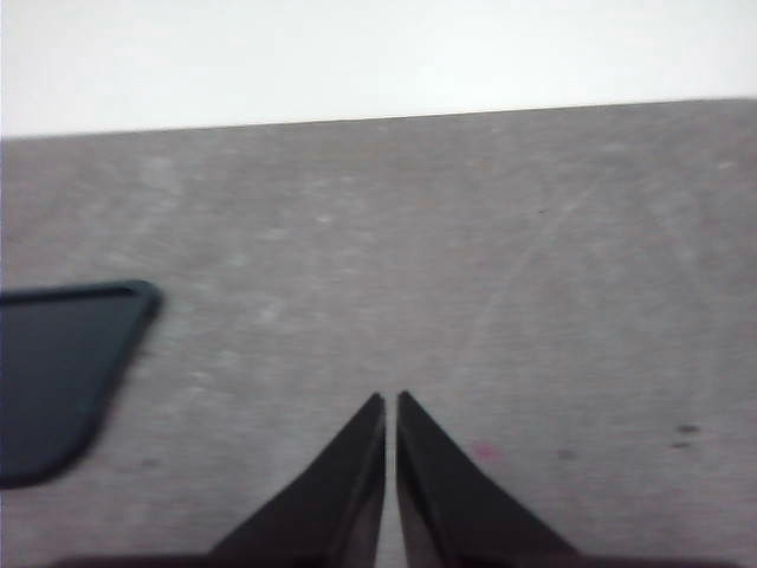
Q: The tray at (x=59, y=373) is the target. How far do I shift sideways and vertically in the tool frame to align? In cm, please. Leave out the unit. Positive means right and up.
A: [-18.8, -8.7]
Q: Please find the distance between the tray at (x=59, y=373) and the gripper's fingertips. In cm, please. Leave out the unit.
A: 26.3
